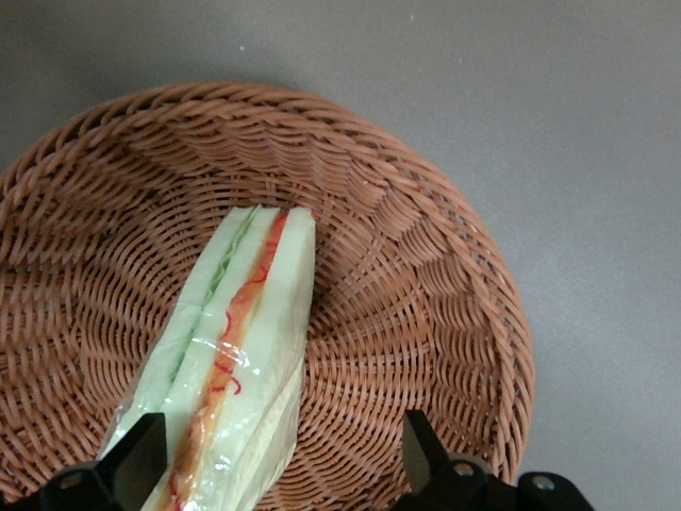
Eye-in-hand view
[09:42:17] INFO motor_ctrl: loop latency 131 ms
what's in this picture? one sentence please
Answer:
a sandwich in clear wrapping sits in a round woven basket on a plain grey surface, with two black gripper fingers at the bottom edge.
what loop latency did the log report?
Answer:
the log reported a loop latency of 131 ms.
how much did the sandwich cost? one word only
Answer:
unknown
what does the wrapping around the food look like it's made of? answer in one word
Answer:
plastic
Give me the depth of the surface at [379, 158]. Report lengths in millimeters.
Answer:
175 millimeters
